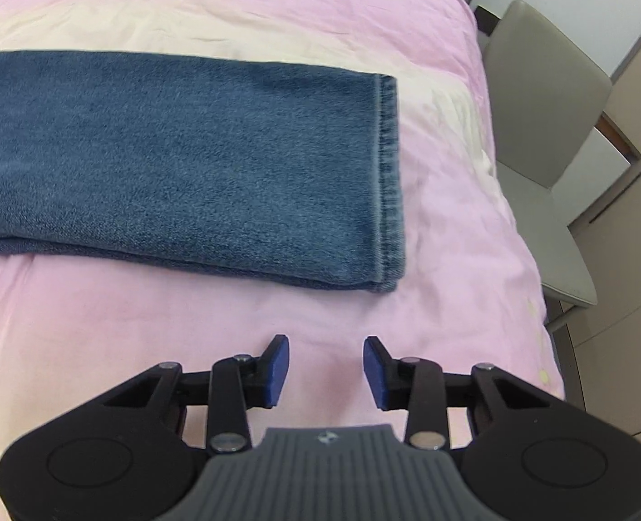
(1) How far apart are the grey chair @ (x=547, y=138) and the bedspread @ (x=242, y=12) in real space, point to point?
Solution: 762 mm
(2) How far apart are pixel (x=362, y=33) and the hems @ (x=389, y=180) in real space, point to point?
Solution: 315 mm
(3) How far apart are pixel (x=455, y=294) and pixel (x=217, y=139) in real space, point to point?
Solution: 186 mm
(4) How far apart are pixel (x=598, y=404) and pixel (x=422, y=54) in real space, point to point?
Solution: 1272 mm
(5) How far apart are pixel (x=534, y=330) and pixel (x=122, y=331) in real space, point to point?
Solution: 273 mm
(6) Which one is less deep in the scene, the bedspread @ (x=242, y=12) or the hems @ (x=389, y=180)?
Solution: The hems
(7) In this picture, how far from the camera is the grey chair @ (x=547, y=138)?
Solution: 684 mm
